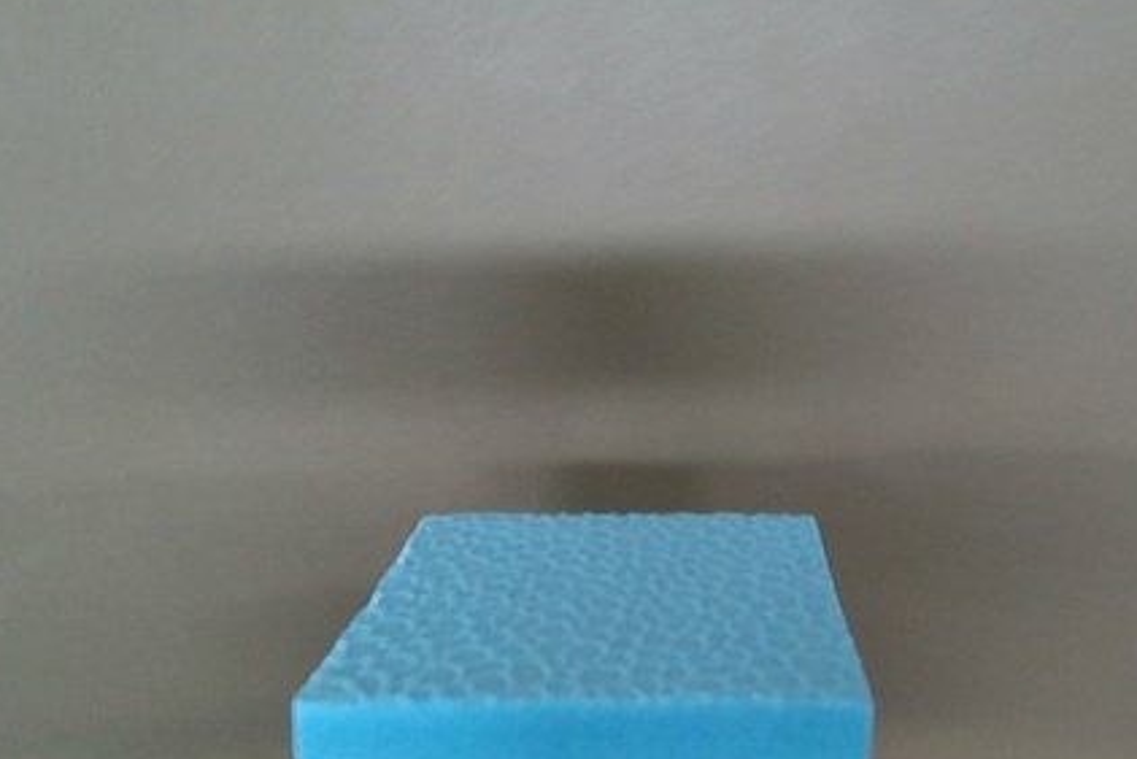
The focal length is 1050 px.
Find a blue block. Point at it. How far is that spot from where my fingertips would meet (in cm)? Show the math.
Where the fingertips would meet: at (612, 742), depth ≈ 16.4 cm
Blue block: at (557, 687), depth ≈ 10.9 cm
Ahead = object depth - fingertip depth = 10.9 - 16.4 = -5.5 cm
Right of the fingertips ≈ -0.2 cm
Down from the fingertips ≈ -2.7 cm
Straight-line distance = √(ahead² + right² + down²) = √((-5.5)² + (-0.2)² + (-2.7)²) = 6.1 cm
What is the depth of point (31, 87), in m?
0.202
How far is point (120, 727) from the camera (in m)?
0.229
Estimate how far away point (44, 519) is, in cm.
21.9
